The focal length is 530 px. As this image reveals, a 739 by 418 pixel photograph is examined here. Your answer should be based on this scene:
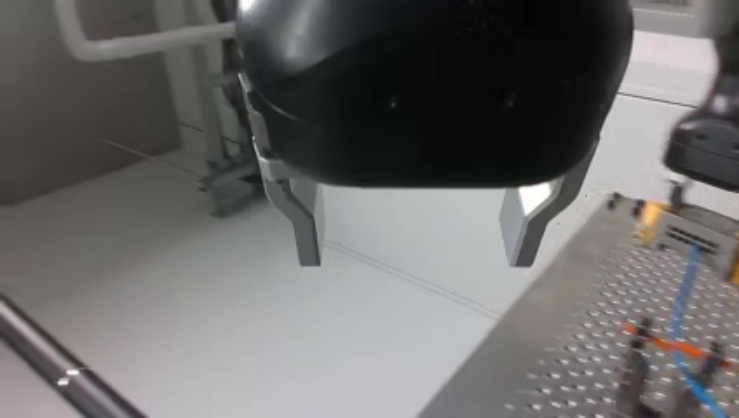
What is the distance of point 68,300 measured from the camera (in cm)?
159.9

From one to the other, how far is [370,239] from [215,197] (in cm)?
65.8

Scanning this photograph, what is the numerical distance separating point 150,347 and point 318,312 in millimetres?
458

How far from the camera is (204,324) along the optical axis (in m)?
1.504

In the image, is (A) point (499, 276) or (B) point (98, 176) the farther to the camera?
(B) point (98, 176)

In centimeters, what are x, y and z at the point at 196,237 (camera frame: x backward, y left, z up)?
(-189.9, 64.2, -4.4)

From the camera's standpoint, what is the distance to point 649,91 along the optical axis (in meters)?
0.970

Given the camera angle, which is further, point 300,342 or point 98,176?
point 98,176

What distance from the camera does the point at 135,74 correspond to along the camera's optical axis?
7.723ft

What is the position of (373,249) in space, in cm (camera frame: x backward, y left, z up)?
(-173.7, 0.5, -8.1)

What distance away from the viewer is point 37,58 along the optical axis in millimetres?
2016

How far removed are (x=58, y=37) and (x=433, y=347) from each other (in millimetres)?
1852

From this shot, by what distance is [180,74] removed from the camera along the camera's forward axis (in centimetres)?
242.3

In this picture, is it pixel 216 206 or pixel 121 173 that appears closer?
pixel 216 206

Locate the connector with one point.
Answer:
(687, 235)

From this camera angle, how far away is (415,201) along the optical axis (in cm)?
154.3

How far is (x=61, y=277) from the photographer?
1.690 metres

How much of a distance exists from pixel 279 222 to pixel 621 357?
5.475 feet
